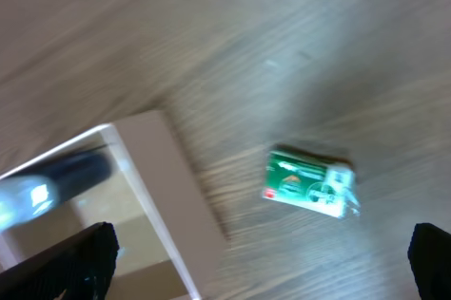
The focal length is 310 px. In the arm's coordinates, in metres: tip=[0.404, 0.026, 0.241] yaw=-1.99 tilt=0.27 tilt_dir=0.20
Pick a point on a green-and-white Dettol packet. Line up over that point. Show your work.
Green-and-white Dettol packet: at (309, 181)
Where the gripper would land: (297, 113)
Offset right in the image: about 0.016 m
Offset up in the image: about -0.066 m
Image right, in the arm's axes = (cos(yaw), sin(yaw)) = (cos(-1.99), sin(-1.99)) = (-0.407, -0.913)
Image up, in the arm's axes = (-sin(yaw), cos(yaw)) = (0.913, -0.407)
Move = offset right * image right + offset up * image up = 0.016 * (-0.407, -0.913) + (-0.066) * (0.913, -0.407) = (-0.067, 0.012) m
Goal = tip + move = (0.404, 0.026) + (-0.067, 0.012) = (0.337, 0.038) m
Distance to move = sqrt((-0.067)^2 + 0.012^2) = 0.068 m
Lined up already (within 0.02 m)? 0.068 >= 0.02, so no
